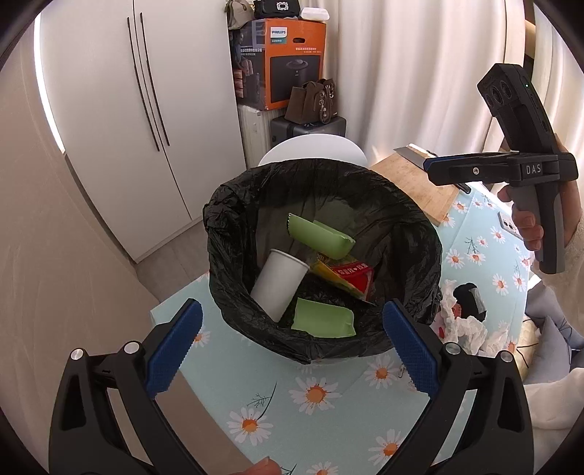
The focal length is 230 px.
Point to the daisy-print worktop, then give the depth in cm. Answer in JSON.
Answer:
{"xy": [314, 409], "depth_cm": 24.4}

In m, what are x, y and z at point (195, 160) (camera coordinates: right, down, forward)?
(-0.570, -0.460, 1.196)

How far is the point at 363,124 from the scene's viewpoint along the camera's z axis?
114.4cm

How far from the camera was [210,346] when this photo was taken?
305 mm

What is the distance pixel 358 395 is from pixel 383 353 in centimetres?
7.7

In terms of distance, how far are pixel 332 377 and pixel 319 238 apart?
0.662ft

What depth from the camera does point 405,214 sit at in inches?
10.01

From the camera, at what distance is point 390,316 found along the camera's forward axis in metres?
0.100

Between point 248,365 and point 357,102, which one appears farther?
point 357,102

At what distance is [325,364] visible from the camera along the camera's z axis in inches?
11.37

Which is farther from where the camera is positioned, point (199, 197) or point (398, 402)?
point (199, 197)

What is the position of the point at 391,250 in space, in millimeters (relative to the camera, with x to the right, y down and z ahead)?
(140, 17, 295)

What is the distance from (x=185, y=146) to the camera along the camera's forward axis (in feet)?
3.615

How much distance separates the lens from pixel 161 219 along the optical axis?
1.254m

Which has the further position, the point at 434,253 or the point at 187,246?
the point at 187,246

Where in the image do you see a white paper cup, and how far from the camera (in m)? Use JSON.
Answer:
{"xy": [279, 283], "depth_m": 0.295}

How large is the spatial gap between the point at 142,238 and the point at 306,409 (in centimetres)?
139.0

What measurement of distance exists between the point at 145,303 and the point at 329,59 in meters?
1.660

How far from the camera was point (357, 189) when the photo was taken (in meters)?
0.301

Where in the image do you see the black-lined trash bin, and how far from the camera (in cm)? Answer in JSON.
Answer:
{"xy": [234, 205], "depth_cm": 24.3}
